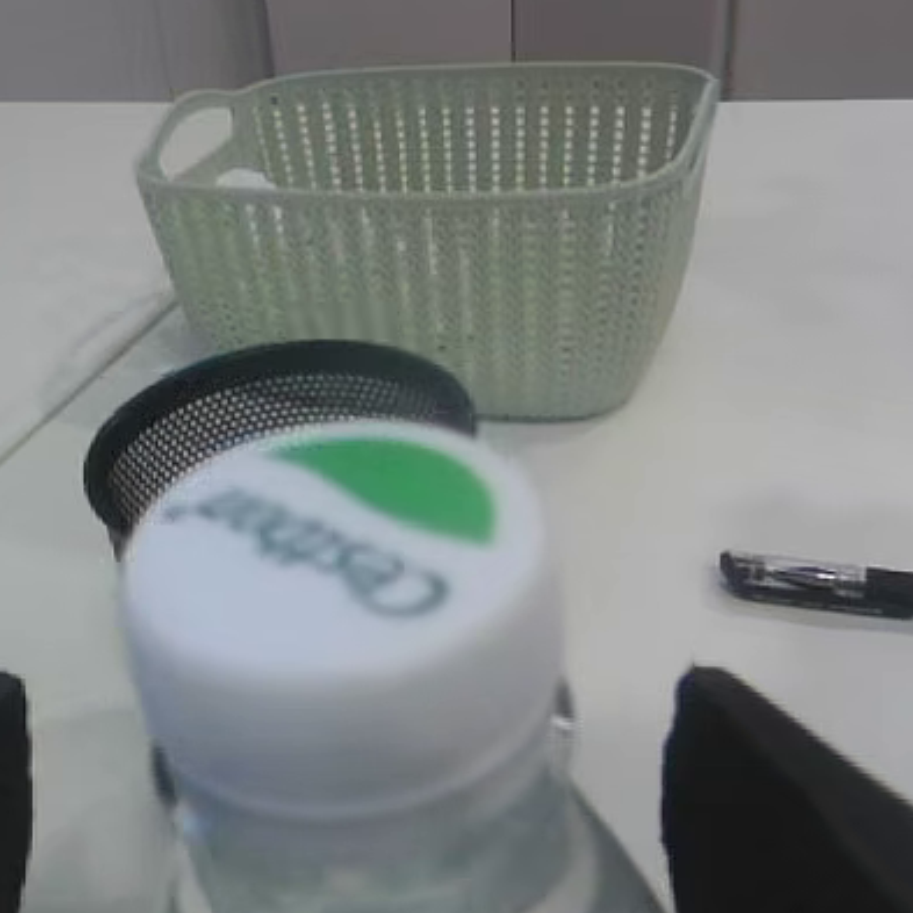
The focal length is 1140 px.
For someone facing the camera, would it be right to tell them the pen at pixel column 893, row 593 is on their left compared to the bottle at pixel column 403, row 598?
yes
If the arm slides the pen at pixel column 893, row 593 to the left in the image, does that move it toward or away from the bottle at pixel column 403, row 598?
toward
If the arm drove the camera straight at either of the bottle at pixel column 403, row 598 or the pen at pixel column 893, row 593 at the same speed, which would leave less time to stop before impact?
the bottle
